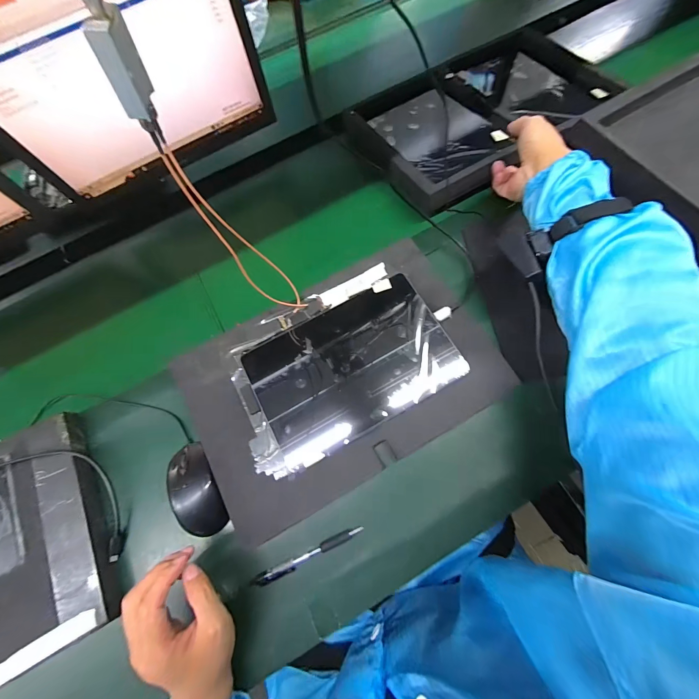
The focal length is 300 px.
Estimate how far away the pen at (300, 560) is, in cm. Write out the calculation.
Opposite edges: (252, 585), (363, 528)
Real size across the line of sight ~ 14.8 cm
Size in the image = sqrt((363 - 252)**2 + (585 - 528)**2) = 125 px
Depth = focal length * real size / size in the image = 300 * 14.8 / 125 = 35.5 cm
